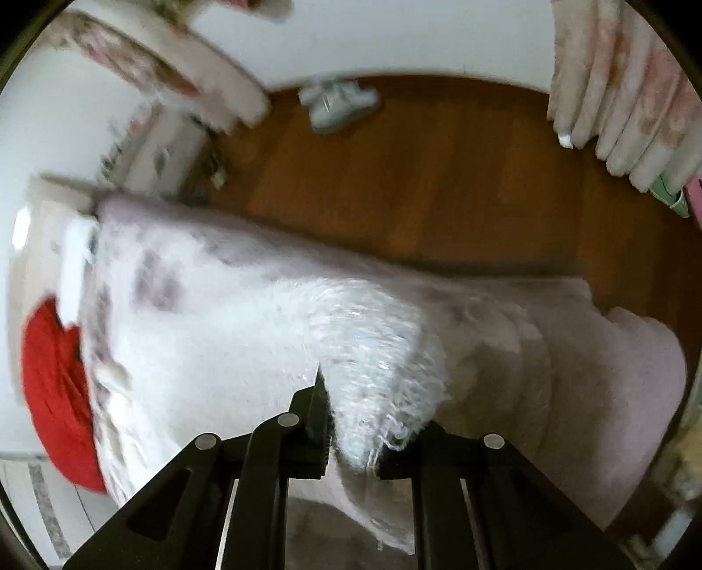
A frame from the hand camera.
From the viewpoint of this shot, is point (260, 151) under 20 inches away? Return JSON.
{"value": false}
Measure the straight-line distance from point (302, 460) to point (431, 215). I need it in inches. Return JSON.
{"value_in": 23.3}
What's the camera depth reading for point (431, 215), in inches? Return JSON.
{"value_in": 22.6}
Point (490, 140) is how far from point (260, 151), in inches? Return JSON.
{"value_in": 32.1}
